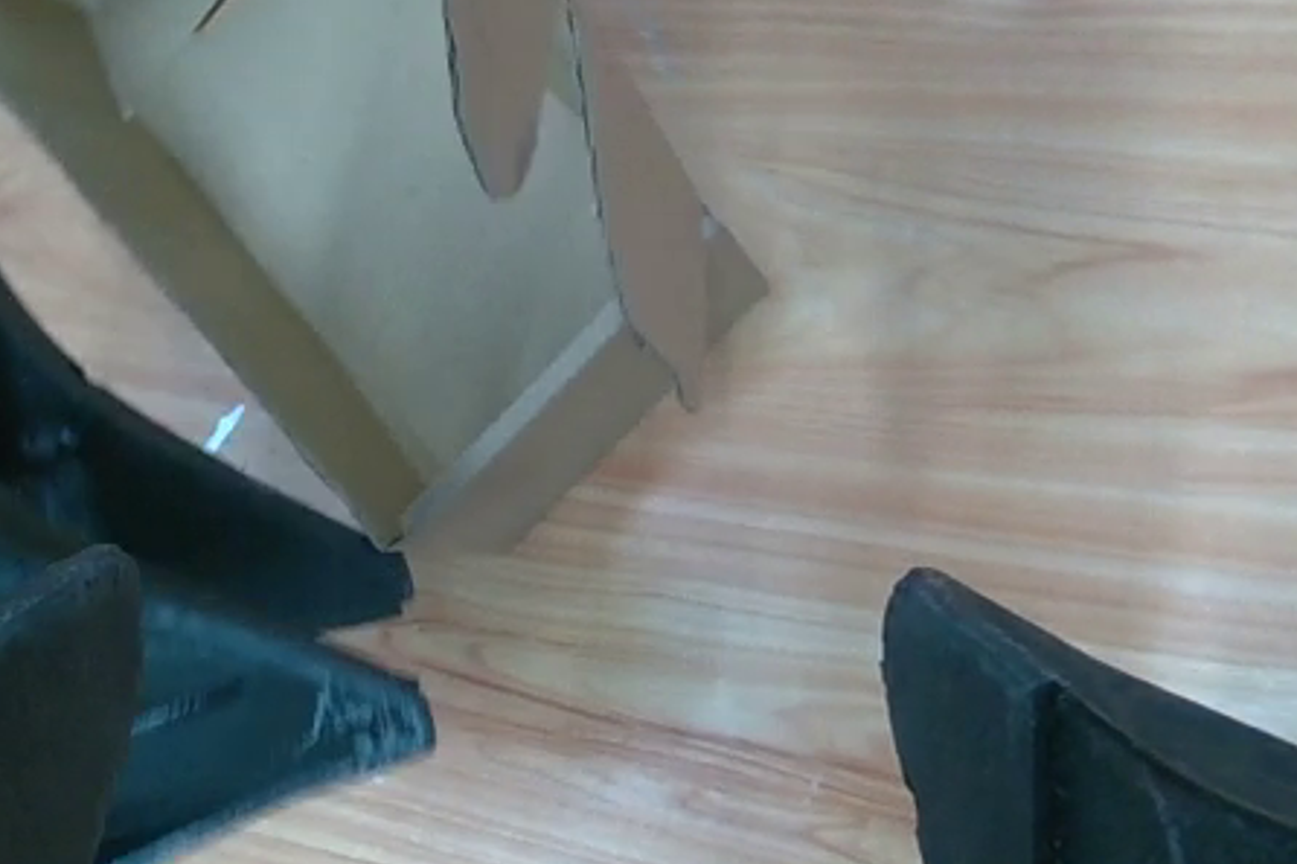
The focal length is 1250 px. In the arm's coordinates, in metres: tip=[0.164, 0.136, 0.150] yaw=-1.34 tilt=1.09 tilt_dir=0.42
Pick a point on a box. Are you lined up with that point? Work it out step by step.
Box: pixel (309, 85)
Where the gripper would land if lowered vertically: (752, 614)
Gap right in the picture: about -0.118 m
Gap up in the picture: about 0.146 m
Picture right, in the arm's axes = (cos(yaw), sin(yaw)) = (cos(-1.34), sin(-1.34)) = (0.229, -0.973)
Picture up, in the arm's axes = (-sin(yaw), cos(yaw)) = (0.973, 0.229)
Move = gap right * picture right + gap up * picture up = -0.118 * (0.229, -0.973) + 0.146 * (0.973, 0.229) = (0.115, 0.148) m
New position = tip + move = (0.164, 0.136) + (0.115, 0.148) = (0.279, 0.284) m
Length of the move = sqrt(0.115^2 + 0.148^2) = 0.187 m
Lined up (within 0.02 m)? 0.187 >= 0.02, so no
